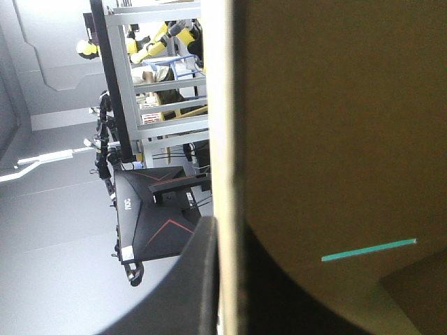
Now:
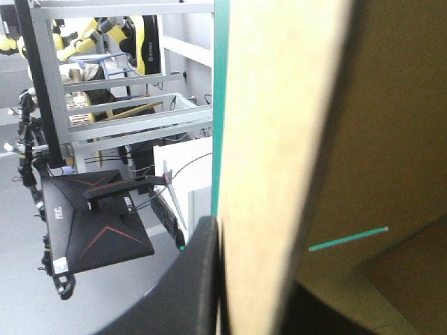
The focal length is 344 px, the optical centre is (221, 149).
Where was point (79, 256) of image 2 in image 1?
[144, 246]
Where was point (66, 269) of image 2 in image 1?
[132, 257]
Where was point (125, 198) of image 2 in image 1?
[187, 194]
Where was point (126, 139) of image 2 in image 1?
[190, 137]
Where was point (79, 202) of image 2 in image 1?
[146, 195]
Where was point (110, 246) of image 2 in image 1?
[171, 238]
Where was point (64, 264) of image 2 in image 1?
[130, 252]
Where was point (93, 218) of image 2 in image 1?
[158, 211]
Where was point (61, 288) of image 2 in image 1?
[131, 275]
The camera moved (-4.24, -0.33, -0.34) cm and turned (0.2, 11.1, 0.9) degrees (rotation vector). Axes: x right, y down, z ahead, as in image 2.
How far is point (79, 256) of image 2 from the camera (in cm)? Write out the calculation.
Same point in image 1: (144, 246)
Lens distortion: small
With the camera's turn undone = (144, 246) rotated by (-0.2, -11.1, -0.9) degrees = (71, 256)
Disparity in x = 71 − 79 = -8 px, too small to triangulate
Depth ≈ 157.0 cm
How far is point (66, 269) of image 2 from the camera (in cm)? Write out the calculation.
Same point in image 1: (132, 257)
Lens distortion: small
With the camera's turn undone = (132, 257) rotated by (-0.2, -11.1, -0.9) degrees = (58, 268)
Disparity in x = 58 − 66 = -8 px, too small to triangulate
Depth ≈ 149.2 cm
